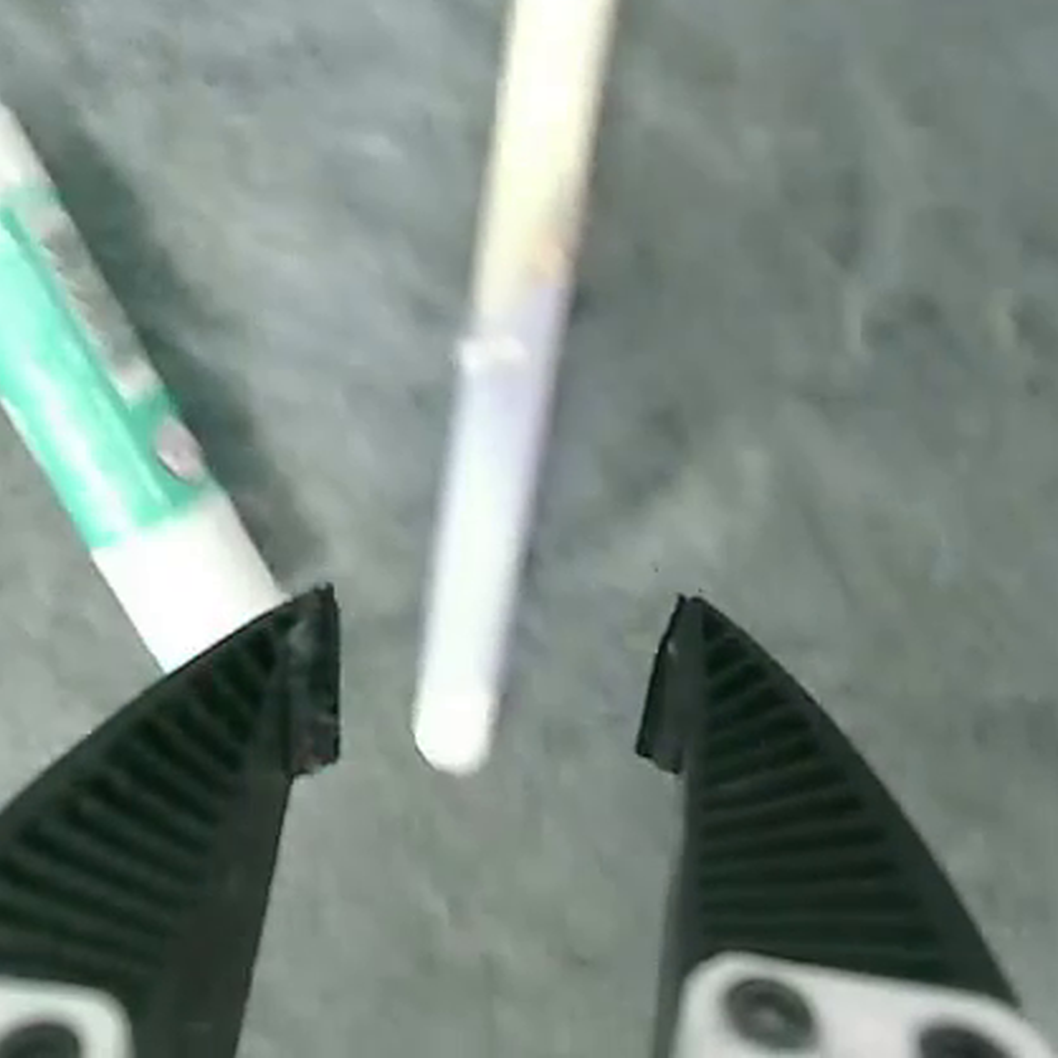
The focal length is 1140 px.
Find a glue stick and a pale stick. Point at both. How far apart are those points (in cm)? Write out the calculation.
Glue stick: pixel (74, 385), depth ≈ 15.0 cm
Pale stick: pixel (517, 274), depth ≈ 16.0 cm
Offset across the image ≈ 6.1 cm
Depth offset = 16.0 − 15.0 = 1.0 cm
Total distance = √(offset across the image² + depth offset²) = √(6.1² + 1.0²) = 6.2 cm
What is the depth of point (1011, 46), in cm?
15.3
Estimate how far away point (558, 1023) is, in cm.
19.2
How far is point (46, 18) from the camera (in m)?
0.152
